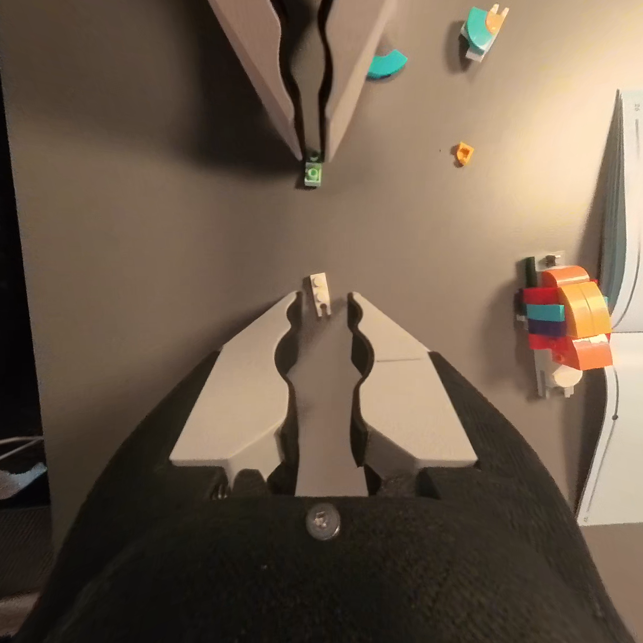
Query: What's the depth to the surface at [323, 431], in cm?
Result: 16.8 centimetres.
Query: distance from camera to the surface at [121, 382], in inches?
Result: 6.4 inches.
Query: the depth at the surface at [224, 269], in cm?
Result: 15.5 centimetres.
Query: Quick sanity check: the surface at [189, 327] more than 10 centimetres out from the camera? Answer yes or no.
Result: Yes.
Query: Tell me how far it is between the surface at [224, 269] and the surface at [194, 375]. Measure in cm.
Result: 8.2 centimetres.
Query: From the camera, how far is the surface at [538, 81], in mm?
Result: 144 millimetres.
